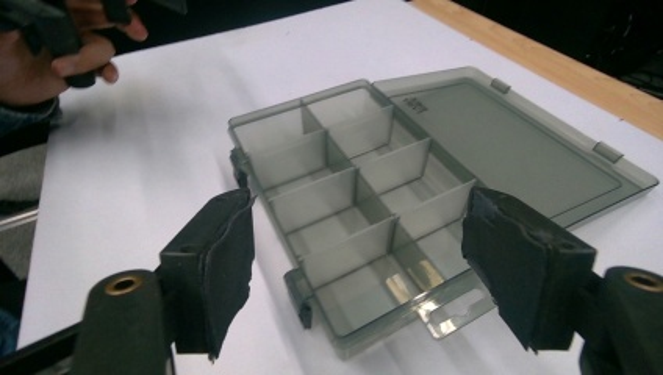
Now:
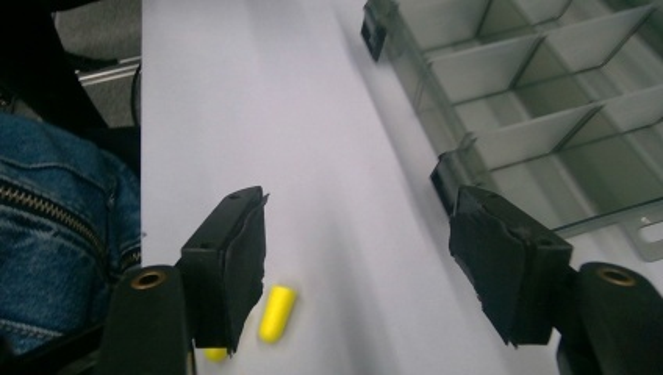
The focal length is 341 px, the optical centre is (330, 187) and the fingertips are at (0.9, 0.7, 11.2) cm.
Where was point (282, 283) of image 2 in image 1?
out of view
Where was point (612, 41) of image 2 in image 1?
[408, 166]
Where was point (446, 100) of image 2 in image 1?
[282, 231]
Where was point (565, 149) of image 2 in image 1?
[393, 251]
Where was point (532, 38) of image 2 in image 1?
[349, 170]
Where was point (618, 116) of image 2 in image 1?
[409, 226]
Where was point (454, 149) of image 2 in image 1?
[293, 269]
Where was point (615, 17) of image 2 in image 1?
[406, 149]
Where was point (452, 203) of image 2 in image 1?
[301, 315]
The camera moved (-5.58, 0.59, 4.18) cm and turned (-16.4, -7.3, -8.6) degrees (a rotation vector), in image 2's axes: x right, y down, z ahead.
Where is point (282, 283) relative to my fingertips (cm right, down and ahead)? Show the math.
Match in image 1: out of view, so can't triangulate
Depth ~ 16.7 cm
Right of the camera = (x - centre x) * depth / focal length = (282 - 330) * 16.7 / 341 = -2.4 cm
Down from the camera = (y - centre y) * depth / focal length = (283 - 187) * 16.7 / 341 = 4.7 cm
Offset = (right, down, depth) - fingertips = (-2.4, 4.7, 16.7) - (0.9, 0.7, 11.2) = (-3.3, 4.0, 5.5) cm
Between the fingers? no
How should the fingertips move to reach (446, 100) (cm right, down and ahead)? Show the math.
Match in image 1: (282, 231)
Lens distortion: small
Without the rotation = (282, 231) rotated by (16.4, 7.3, 8.6) degrees = (327, 129)
Disparity in x = 327 - 446 = -119 px
Pixels from centre = 327 - 330 = -3 px
Depth = (focal length * move right - pixels from centre * move ahead) / disparity = (341 * (-5.58) - (-3) * 4.18) / (-119) = (-1902.78 - (-12.54)) / (-119) = -1890.24 / (-119) = 15.9 cm
Right of the camera = (x - centre x) * depth / focal length = (446 - 330) * 15.9 / 341 = 5.4 cm
Down from the camera = (y - centre y) * depth / focal length = (100 - 187) * 15.9 / 341 = -4.1 cm
Offset = (right, down, depth) - fingertips = (5.4, -4.1, 15.9) - (0.9, 0.7, 11.2) = (4.5, -4.8, 4.7) cm
Between the fingers? no
